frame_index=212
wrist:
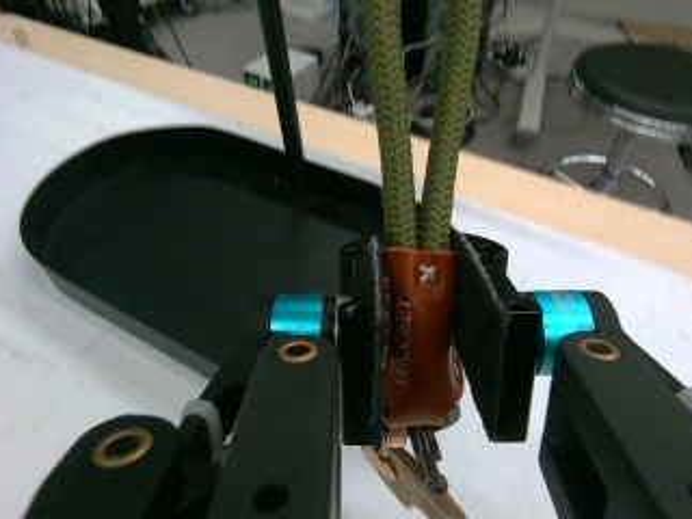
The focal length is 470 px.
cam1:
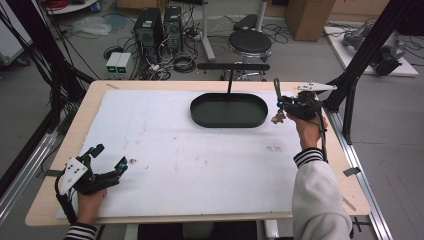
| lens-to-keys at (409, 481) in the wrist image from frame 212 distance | 0.115 m |
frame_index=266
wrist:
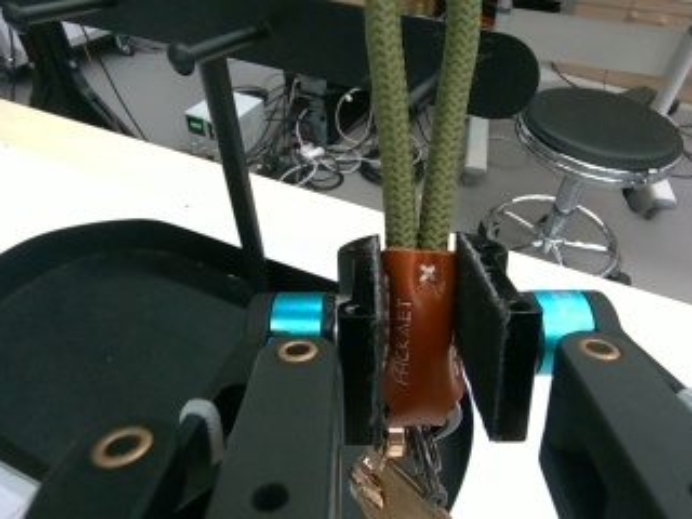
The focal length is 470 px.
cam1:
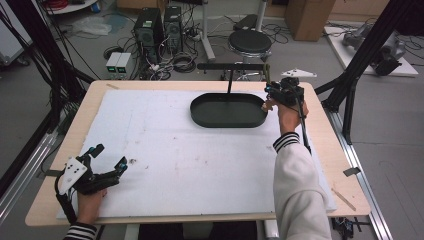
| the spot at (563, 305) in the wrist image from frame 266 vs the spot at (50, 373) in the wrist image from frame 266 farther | the spot at (50, 373) in the wrist image from frame 266 |
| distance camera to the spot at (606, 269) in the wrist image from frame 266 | 1.123 m |
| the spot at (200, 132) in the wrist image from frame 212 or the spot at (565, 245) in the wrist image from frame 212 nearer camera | the spot at (565, 245) in the wrist image from frame 212 |
